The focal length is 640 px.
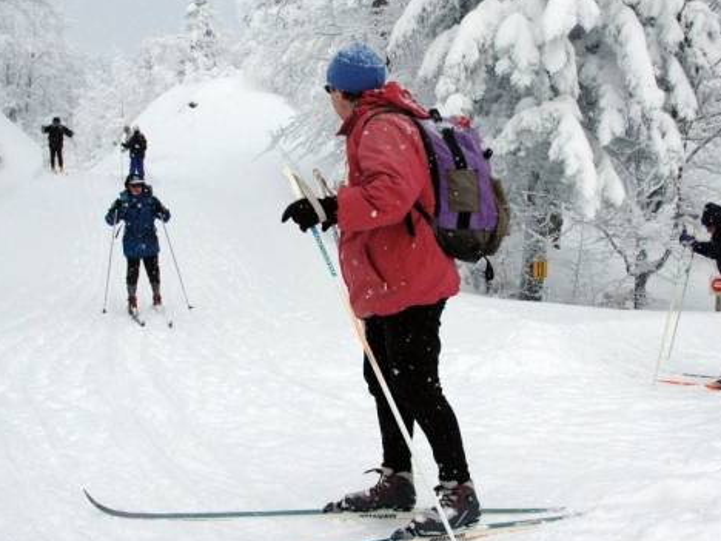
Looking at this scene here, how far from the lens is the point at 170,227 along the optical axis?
17.4 m

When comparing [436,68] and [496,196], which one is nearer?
[496,196]

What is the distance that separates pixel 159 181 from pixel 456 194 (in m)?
24.0

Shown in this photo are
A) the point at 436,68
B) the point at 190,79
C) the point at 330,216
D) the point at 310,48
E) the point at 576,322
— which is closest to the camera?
the point at 330,216

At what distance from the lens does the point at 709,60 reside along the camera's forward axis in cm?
1051

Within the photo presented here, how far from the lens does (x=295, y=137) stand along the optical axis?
615 inches

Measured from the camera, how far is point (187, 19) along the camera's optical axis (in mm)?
61285

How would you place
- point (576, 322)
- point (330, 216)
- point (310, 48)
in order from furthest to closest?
point (310, 48) → point (576, 322) → point (330, 216)

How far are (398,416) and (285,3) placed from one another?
14288 mm

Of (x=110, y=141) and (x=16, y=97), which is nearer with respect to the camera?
(x=16, y=97)

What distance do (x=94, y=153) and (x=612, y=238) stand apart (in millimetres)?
63010

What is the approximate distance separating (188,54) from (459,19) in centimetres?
5538

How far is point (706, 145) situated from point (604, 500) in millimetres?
10903

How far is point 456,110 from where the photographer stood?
32.3 feet

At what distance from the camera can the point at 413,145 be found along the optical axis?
2.79 meters

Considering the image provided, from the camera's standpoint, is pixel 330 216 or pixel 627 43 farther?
pixel 627 43

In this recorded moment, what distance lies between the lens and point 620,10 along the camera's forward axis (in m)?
9.64

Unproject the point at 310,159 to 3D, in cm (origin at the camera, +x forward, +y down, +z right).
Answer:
(1917, -332, -150)

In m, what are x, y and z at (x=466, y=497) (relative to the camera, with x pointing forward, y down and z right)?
(3.02, 1.05, 0.49)

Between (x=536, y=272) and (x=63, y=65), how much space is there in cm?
4718

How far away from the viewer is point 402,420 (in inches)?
125

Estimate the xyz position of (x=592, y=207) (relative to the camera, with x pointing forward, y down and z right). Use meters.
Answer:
(9.65, -0.94, 3.45)

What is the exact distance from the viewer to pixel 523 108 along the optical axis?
10150 millimetres
